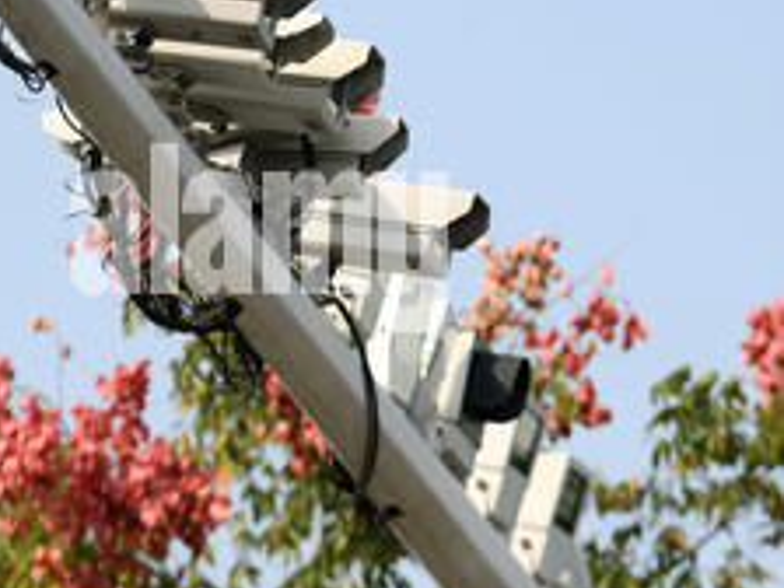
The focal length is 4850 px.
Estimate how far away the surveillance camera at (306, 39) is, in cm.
1228.9
